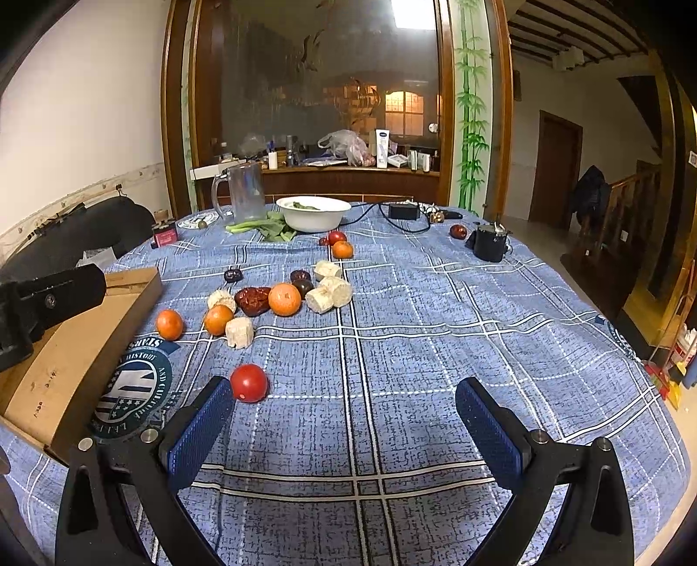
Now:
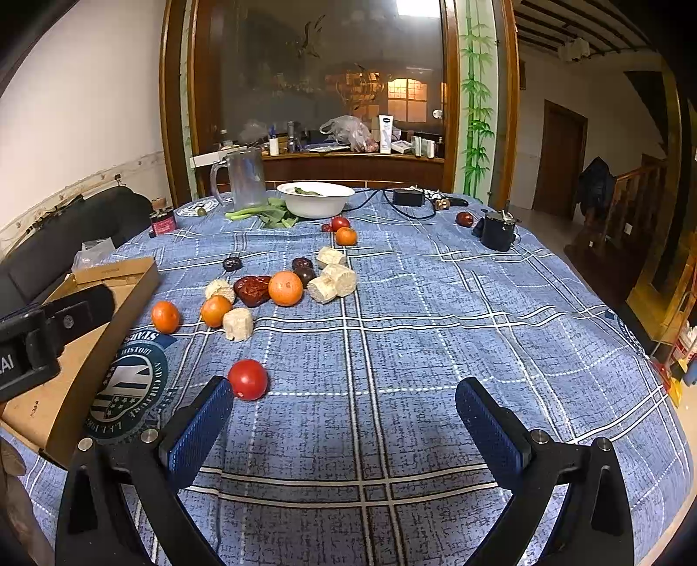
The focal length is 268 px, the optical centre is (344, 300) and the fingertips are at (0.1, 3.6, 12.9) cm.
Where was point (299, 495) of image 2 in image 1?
[296, 490]
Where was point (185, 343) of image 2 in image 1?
[189, 350]
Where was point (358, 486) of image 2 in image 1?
[352, 481]
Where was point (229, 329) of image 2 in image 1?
[231, 336]
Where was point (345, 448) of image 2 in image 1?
[340, 446]
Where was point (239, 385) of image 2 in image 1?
[241, 388]
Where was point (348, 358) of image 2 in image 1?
[343, 364]
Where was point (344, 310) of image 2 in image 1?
[340, 319]
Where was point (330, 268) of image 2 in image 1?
[327, 280]
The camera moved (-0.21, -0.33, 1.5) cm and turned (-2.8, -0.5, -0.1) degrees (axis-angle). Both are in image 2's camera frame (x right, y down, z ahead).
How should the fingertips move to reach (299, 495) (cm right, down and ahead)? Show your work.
In image 1: (296, 490)
Lens distortion: too large to triangulate
Depth by eye ≈ 12.4 cm
Right of the camera ≈ -2.6 cm
Down from the camera ≈ 11.4 cm
Offset = (right, down, depth) - fingertips = (-2.6, 11.4, 12.4) - (0.1, 3.6, 12.9) = (-2.7, 7.8, -0.5) cm
Would the fingertips close on that exact spot? no
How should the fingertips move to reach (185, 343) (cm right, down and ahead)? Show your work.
In image 1: (189, 350)
Lens distortion: too large to triangulate
Depth by eye ≈ 22.8 cm
Right of the camera ≈ -15.6 cm
Down from the camera ≈ 4.2 cm
Offset = (right, down, depth) - fingertips = (-15.6, 4.2, 22.8) - (0.1, 3.6, 12.9) = (-15.7, 0.6, 9.9) cm
Would the fingertips close on that exact spot? no
